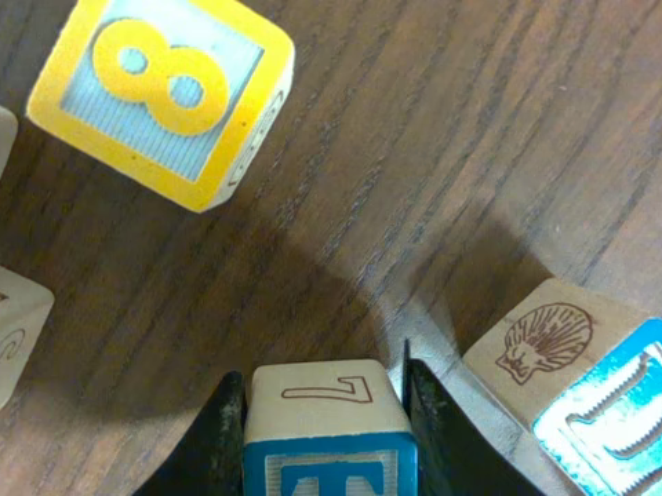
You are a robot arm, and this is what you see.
**How far away from the viewer does the shell-printed wooden cube seen at (549,342) sit?**
0.090m

**Range to the point at (305,383)?**
0.091m

**What is the Euclidean distance between the point at (370,445) and the shell-printed wooden cube seen at (549,342)?**
0.042m

**Check the photo: how much farther is the point at (309,160) than the point at (200,200)?**
0.031m

**Determine whether the point at (370,445) is located at a distance greater than 0.03m from the camera.**
yes

**From the camera, how far is the point at (622,68)?**
0.103m

